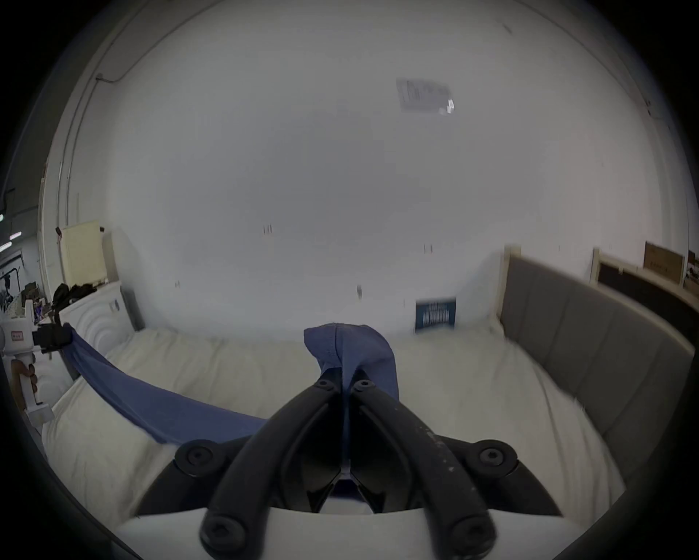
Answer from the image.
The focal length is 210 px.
**Question:** Which lies at a shorter distance from the camera: the point at (x=176, y=272) or the point at (x=482, y=141)? Return JSON.
**Answer:** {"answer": "point at (x=482, y=141)"}

**Question:** Looking at this photo, what's the depth of the point at (x=248, y=359), in inches? Return JSON.
**Answer:** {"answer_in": 26.8}

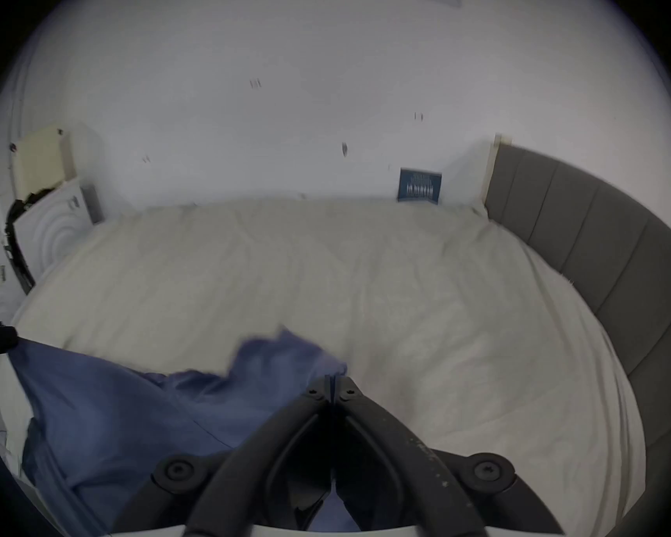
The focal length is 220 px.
**Question:** Which lies at a shorter distance from the camera: the point at (x=374, y=95) or the point at (x=452, y=154)? Return JSON.
**Answer:** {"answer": "point at (x=374, y=95)"}

**Question:** Looking at this photo, what's the depth of the point at (x=397, y=361), in inches? Return JSON.
**Answer:** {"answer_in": 9.9}

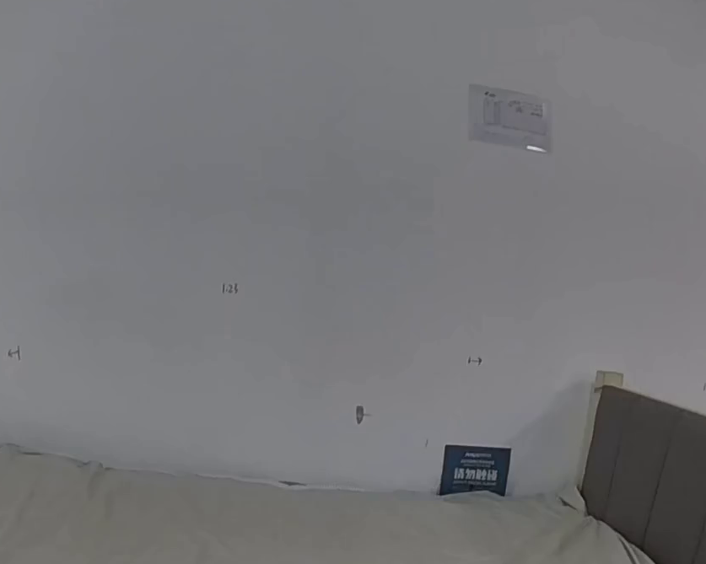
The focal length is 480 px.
**Question:** Which lies at a shorter distance from the camera: the point at (x=592, y=482) or the point at (x=228, y=43)? Return JSON.
**Answer:** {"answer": "point at (x=592, y=482)"}

**Question:** Looking at this photo, what's the depth of the point at (x=335, y=341), in inches? Return JSON.
**Answer:** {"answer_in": 45.2}

